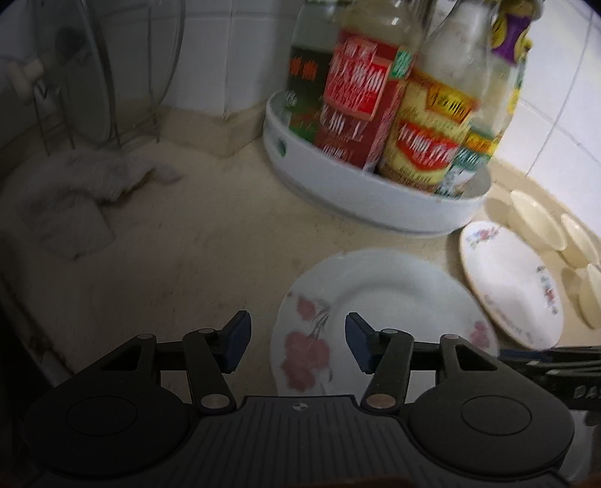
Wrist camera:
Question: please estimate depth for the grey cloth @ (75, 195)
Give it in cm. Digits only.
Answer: 19

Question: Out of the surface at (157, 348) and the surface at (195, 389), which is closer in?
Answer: surface at (195, 389)

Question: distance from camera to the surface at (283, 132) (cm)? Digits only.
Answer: 25

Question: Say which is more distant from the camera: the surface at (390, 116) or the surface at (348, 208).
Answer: surface at (348, 208)

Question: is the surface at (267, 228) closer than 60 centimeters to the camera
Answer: yes

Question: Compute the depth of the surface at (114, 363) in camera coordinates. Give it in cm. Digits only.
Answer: 7

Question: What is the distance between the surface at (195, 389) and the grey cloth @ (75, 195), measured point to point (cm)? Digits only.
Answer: 23

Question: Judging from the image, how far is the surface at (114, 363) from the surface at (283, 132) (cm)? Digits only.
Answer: 24

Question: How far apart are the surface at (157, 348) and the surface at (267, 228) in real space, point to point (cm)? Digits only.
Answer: 17

